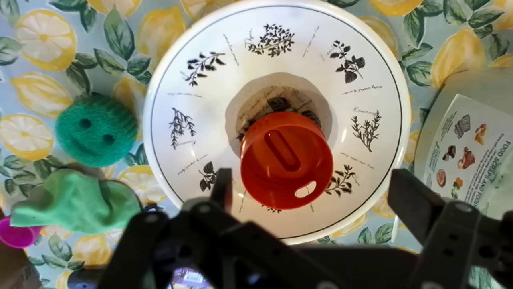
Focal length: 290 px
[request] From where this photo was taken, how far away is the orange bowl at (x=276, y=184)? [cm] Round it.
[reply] 43 cm
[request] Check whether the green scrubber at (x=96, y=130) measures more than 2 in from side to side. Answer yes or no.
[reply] yes
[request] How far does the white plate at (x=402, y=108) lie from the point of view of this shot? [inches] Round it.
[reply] 14 in
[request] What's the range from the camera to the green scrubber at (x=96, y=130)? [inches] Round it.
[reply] 15 in
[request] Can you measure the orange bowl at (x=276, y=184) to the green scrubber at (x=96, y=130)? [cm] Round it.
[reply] 26 cm
